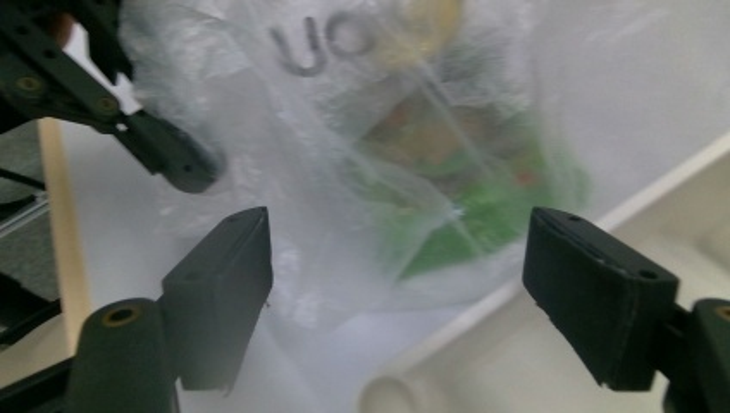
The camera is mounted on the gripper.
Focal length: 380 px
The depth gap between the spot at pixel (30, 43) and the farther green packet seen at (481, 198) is 68 mm.
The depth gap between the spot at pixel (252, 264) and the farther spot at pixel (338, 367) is 103 mm.
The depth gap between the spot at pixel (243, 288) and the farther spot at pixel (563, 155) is 137 mm.
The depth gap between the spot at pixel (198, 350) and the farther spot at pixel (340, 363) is 122 mm.
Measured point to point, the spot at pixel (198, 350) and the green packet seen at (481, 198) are 166 mm apart.
